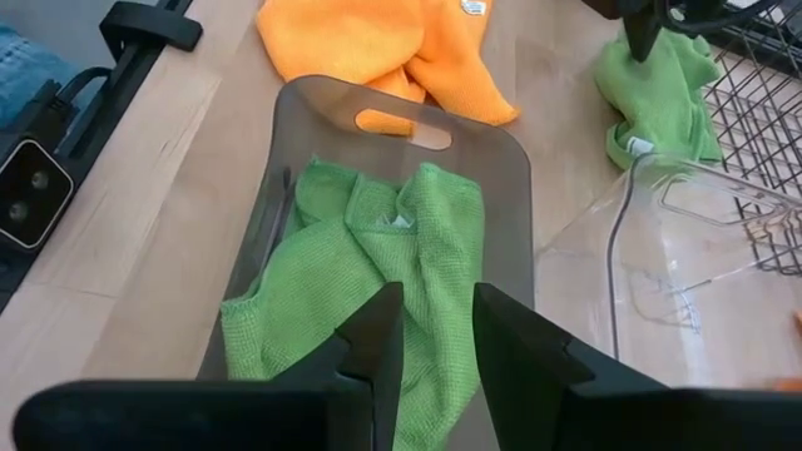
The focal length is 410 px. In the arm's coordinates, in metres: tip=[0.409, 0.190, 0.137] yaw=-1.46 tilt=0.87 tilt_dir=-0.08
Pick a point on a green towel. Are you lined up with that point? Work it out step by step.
Green towel: at (419, 251)
Spot straight below the gripper: (366, 375)
Offset right in the picture ≈ 0.013 m
Offset up in the picture ≈ 0.048 m
Picture right, in the arm's axes = (cos(yaw), sin(yaw)) = (cos(-1.46), sin(-1.46)) = (0.111, -0.994)
Picture up, in the arm's axes = (-sin(yaw), cos(yaw)) = (0.994, 0.111)
Move = offset right * picture right + offset up * picture up = 0.013 * (0.111, -0.994) + 0.048 * (0.994, 0.111) = (0.049, -0.008) m
Goal = tip + move = (0.409, 0.190) + (0.049, -0.008) = (0.458, 0.182) m
Distance to move = sqrt(0.049^2 + (-0.008)^2) = 0.050 m
Lined up (within 0.02 m)? 0.050 >= 0.02, so no
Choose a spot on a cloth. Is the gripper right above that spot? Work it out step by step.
Cloth: at (394, 45)
Spot straight below the gripper: (366, 375)
Offset right in the picture ≈ 0.004 m
Offset up in the picture ≈ 0.226 m
Picture right, in the arm's axes = (cos(yaw), sin(yaw)) = (cos(-1.46), sin(-1.46)) = (0.111, -0.994)
Picture up, in the arm's axes = (-sin(yaw), cos(yaw)) = (0.994, 0.111)
Move = offset right * picture right + offset up * picture up = 0.004 * (0.111, -0.994) + 0.226 * (0.994, 0.111) = (0.225, 0.021) m
Goal = tip + move = (0.409, 0.190) + (0.225, 0.021) = (0.634, 0.211) m
Distance to move = sqrt(0.225^2 + 0.021^2) = 0.226 m
Lined up (within 0.02 m)? 0.226 >= 0.02, so no
